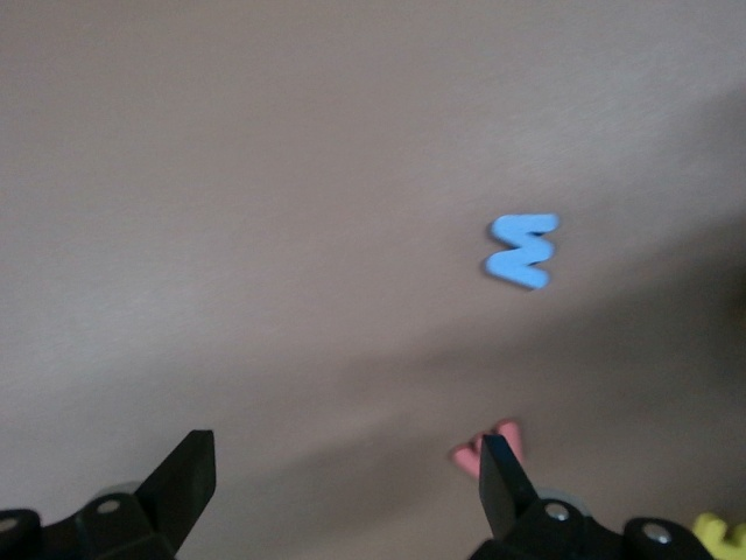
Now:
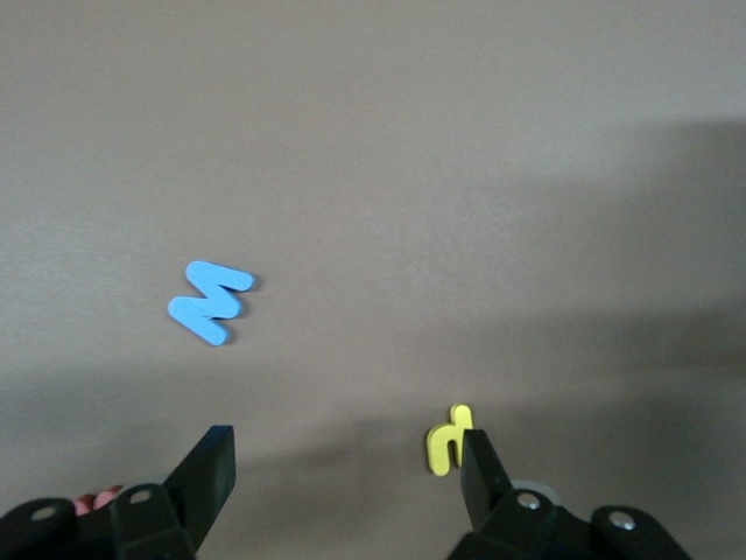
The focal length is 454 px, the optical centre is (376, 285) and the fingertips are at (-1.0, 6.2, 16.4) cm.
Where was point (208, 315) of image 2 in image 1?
[525, 263]
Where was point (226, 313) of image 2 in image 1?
[541, 256]
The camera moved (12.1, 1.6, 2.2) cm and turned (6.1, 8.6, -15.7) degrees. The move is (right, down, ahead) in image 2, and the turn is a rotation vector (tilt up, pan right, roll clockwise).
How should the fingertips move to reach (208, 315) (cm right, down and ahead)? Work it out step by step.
In image 1: (525, 263)
Lens distortion: small
With the camera's turn undone = (525, 263) rotated by (-6.1, -8.6, 15.7) degrees = (448, 342)
Parallax in x = 448 - 208 = 240 px
Pixels from centre = 448 - 376 = 72 px
Depth = (focal length × move right - pixels from centre × move ahead) / parallax = (454 × 12.1 - 72 × 2.2) / 240 = (5493.4 - 158.4) / 240 = 5335 / 240 = 22.2 cm
Right of the camera = (x - centre x) × depth / focal length = (208 - 376) × 22.2 / 454 = -8.2 cm
Down from the camera = (y - centre y) × depth / focal length = (315 - 285) × 22.2 / 454 = 1.5 cm
From the fingertips = (right, down, depth) - fingertips = (-8.2, 1.5, 22.2) - (-1.0, 6.2, 16.4) = (-7.2, -4.7, 5.8) cm
Would the fingertips close on that exact spot? no
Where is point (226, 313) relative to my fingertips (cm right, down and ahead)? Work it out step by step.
In image 1: (541, 256)
Lens distortion: small
With the camera's turn undone = (541, 256) rotated by (-6.1, -8.6, 15.7) degrees = (464, 339)
Parallax in x = 464 - 226 = 238 px
Pixels from centre = 464 - 376 = 88 px
Depth = (focal length × move right - pixels from centre × move ahead) / parallax = (454 × 12.1 - 88 × 2.2) / 238 = (5493.4 - 193.6) / 238 = 5299.8 / 238 = 22.3 cm
Right of the camera = (x - centre x) × depth / focal length = (226 - 376) × 22.3 / 454 = -7.4 cm
Down from the camera = (y - centre y) × depth / focal length = (313 - 285) × 22.3 / 454 = 1.4 cm
From the fingertips = (right, down, depth) - fingertips = (-7.4, 1.4, 22.3) - (-1.0, 6.2, 16.4) = (-6.4, -4.8, 5.9) cm
Would the fingertips close on that exact spot? no
